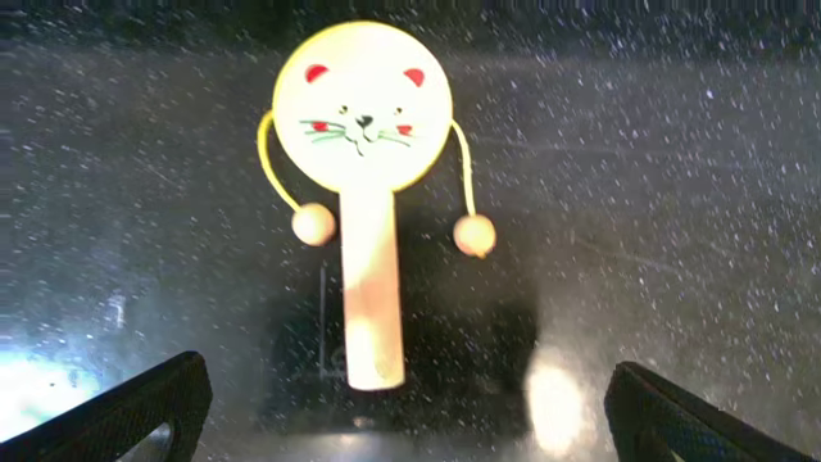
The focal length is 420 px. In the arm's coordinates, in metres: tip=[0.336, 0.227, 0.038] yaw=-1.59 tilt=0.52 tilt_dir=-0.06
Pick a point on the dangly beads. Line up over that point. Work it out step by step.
Dangly beads: at (473, 234)
Going straight down, the gripper lands at: (408, 348)
Gap right in the picture: about 0.018 m
Gap up in the picture: about 0.031 m
Picture right, in the arm's axes = (cos(yaw), sin(yaw)) = (cos(-1.59), sin(-1.59)) = (-0.019, -1.000)
Picture up, in the arm's axes = (-sin(yaw), cos(yaw)) = (1.000, -0.019)
Move = gap right * picture right + gap up * picture up = 0.018 * (-0.019, -1.000) + 0.031 * (1.000, -0.019) = (0.031, -0.019) m
Goal = tip + move = (0.336, 0.227) + (0.031, -0.019) = (0.367, 0.208) m
Length of the move = sqrt(0.031^2 + (-0.019)^2) = 0.036 m
Lined up before the move (within 0.02 m)? 0.036 >= 0.02, so no
